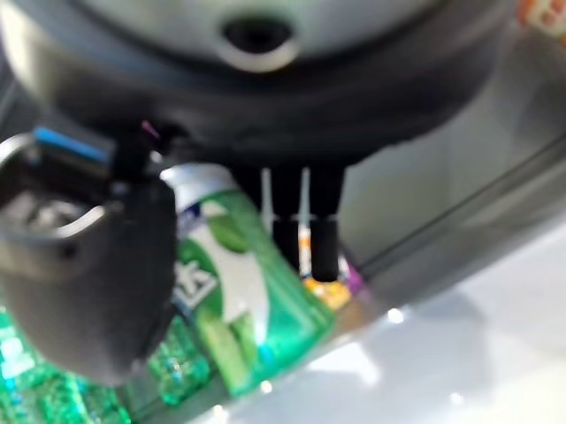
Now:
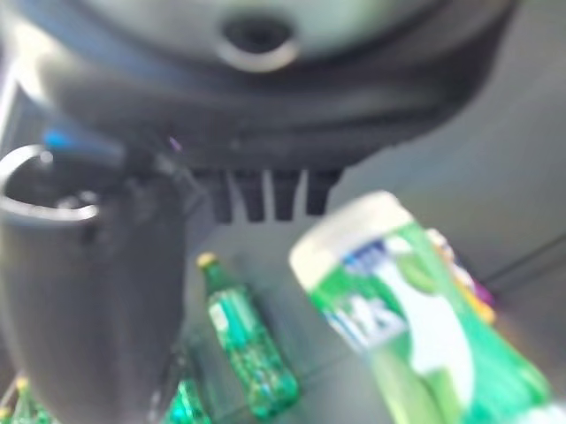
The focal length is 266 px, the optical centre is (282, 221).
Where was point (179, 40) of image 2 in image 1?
on the gripper
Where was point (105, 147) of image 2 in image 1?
moved
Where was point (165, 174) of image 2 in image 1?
on the gripper
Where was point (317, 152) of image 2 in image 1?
on the gripper
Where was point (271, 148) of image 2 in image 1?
on the gripper
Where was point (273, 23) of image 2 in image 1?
on the gripper
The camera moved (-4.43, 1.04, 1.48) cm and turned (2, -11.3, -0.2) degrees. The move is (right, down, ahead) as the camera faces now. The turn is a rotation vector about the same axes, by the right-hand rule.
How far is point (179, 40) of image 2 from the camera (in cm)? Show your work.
Same point in image 1: it moves with the camera, so can't triangulate
Depth by eye ≈ 4.1 cm
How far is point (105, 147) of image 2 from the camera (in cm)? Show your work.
Same point in image 1: it moved, so can't triangulate
Depth by eye ≈ 5.4 cm
